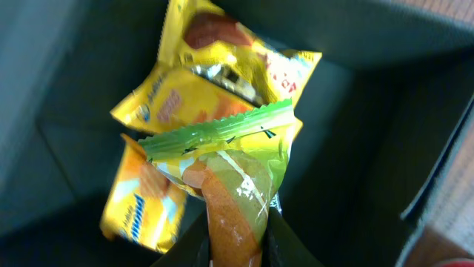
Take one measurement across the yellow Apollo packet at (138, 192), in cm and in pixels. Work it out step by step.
True size ≈ 5.2 cm
Edge pixels: (112, 186), (184, 204)
Apparent size = √((184 − 112)² + (204 − 186)²) = 74 px
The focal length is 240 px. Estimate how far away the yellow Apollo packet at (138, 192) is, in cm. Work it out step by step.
Depth = focal length × true size ÷ apparent size = 240 × 5.2 ÷ 74 = 16.9 cm
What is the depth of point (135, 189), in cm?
16.6
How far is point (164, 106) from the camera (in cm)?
16.3
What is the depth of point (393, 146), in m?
0.138
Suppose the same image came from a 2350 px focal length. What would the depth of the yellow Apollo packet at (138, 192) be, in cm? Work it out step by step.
Depth = focal length × true size ÷ apparent size = 2350 × 5.2 ÷ 74 = 165.1 cm
